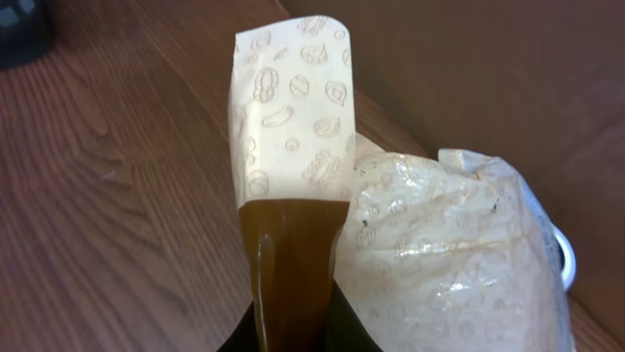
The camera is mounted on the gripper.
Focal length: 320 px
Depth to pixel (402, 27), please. around 11.5 inches
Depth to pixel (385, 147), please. around 12.5 inches
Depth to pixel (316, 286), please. around 2.8 inches
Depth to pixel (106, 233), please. around 9.7 inches
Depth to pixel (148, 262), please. around 9.4 inches
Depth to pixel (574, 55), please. around 7.5 inches
